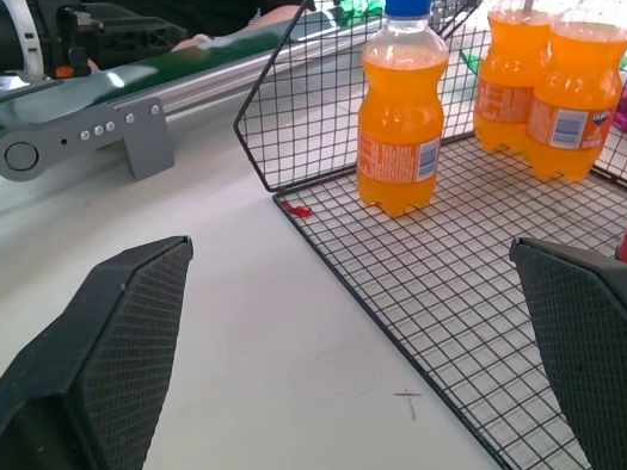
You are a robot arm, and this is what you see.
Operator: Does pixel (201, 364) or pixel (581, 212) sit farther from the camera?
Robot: I think pixel (581, 212).
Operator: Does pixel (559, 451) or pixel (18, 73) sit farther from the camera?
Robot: I think pixel (18, 73).
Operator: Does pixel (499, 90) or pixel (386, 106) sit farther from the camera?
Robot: I think pixel (499, 90).
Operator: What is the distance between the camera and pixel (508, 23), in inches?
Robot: Roughly 14.6 inches from the viewpoint.
